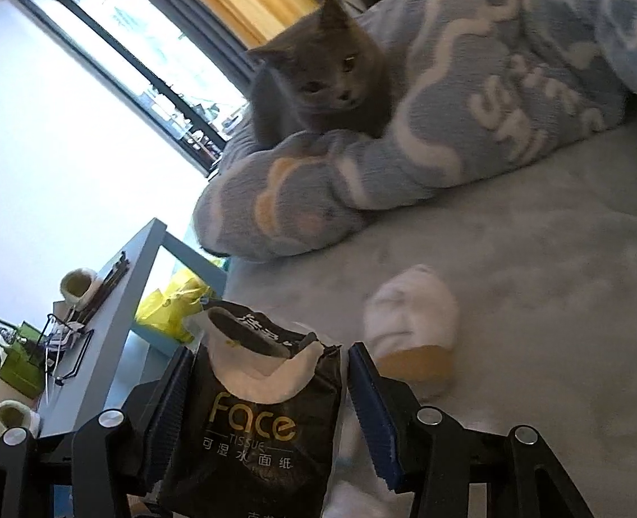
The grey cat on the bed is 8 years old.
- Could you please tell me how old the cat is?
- 8 years old
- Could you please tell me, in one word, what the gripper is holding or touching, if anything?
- Tissues
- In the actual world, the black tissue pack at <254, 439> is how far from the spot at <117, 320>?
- 65.8 cm
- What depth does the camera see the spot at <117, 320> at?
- 61.3 cm
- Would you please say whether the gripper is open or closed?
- The gripper is open, with its jaws apart.
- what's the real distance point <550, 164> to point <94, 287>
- 89.1 cm
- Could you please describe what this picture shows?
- A black gripper is around a black pack of face tissues beside a grey bed, where a grey cat sits behind a fluffy blue-grey blanket near a window.
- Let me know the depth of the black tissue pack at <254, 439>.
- 8.8 cm
